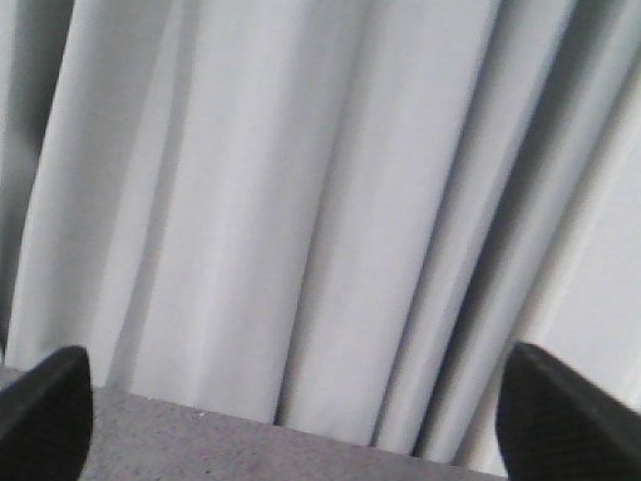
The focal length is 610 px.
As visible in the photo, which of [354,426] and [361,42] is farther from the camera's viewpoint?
[354,426]

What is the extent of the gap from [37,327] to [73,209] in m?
0.132

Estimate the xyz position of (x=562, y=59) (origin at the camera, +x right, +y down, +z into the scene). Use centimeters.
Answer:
(23.0, -17.2, 58.9)

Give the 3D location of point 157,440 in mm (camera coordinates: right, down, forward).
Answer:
(-157, 192, 598)

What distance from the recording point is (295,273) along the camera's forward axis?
0.625m

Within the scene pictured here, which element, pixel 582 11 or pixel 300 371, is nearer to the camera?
pixel 582 11

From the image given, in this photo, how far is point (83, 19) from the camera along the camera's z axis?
0.526m

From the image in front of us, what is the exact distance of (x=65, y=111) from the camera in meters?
0.553

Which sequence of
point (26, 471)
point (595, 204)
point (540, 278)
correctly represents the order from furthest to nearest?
point (540, 278) > point (595, 204) > point (26, 471)

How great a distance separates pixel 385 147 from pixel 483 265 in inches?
6.71

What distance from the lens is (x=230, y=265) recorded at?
61.4cm

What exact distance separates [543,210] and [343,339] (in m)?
0.241

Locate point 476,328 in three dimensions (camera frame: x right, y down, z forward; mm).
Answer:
(164, 93, 660)

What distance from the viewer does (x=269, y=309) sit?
62.9cm

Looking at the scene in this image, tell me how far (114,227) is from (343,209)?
23.6 centimetres

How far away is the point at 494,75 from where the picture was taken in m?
0.566

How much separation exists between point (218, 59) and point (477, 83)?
24.3cm

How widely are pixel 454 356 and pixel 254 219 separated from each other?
27.0 cm

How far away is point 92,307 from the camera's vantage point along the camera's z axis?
0.654 meters

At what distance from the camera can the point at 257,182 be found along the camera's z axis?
22.95 inches

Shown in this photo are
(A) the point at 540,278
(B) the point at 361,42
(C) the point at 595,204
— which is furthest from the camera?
(A) the point at 540,278

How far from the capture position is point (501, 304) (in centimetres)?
64.5
